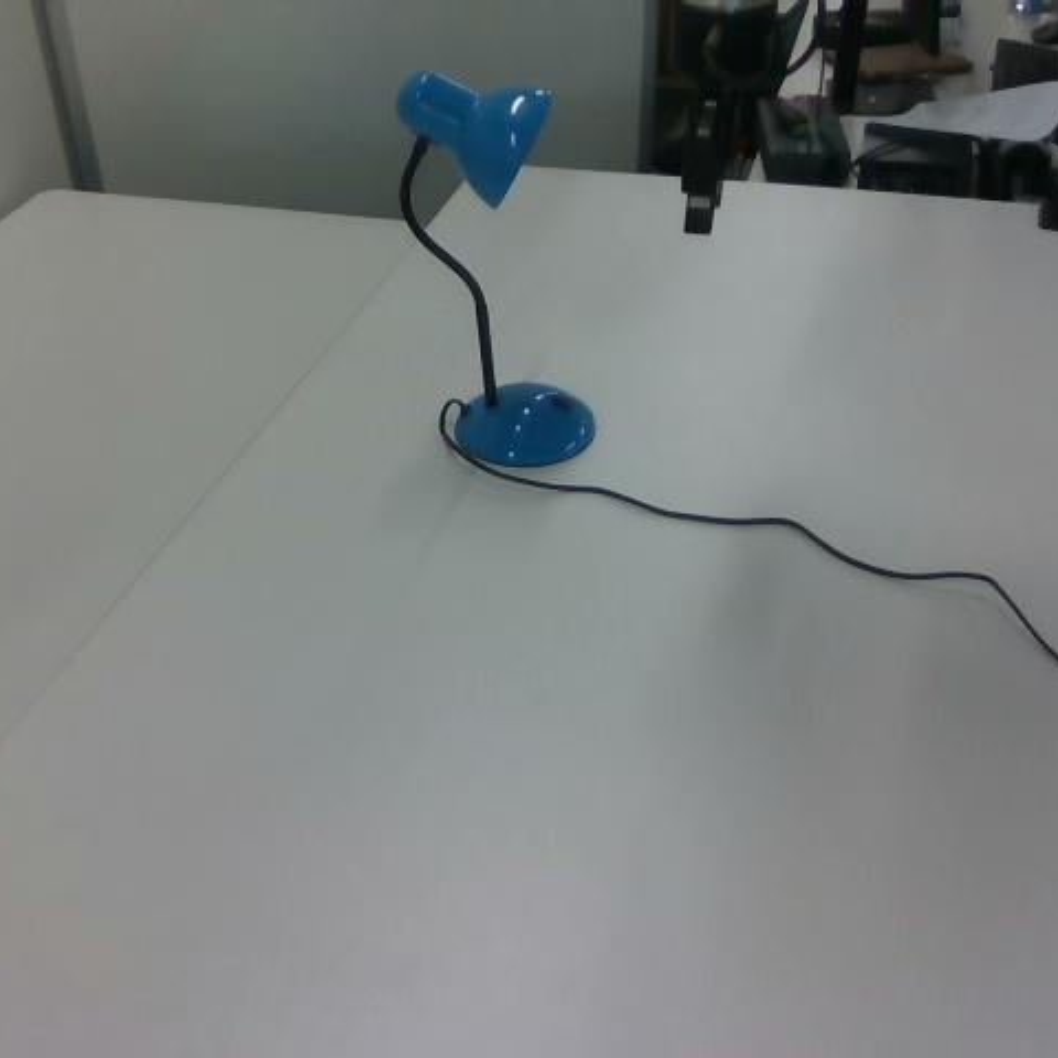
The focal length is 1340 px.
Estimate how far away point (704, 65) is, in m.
0.977
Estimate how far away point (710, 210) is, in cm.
105.6
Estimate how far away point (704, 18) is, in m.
0.964
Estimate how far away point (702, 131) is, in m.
0.984
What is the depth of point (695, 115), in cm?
99.8
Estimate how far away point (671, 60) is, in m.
1.000
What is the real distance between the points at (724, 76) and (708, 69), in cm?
1.2
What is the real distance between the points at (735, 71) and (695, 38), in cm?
3.8
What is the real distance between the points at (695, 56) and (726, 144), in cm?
7.5
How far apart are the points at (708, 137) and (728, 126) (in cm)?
4.5
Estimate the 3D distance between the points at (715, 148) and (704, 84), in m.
0.048
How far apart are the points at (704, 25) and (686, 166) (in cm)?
9.9
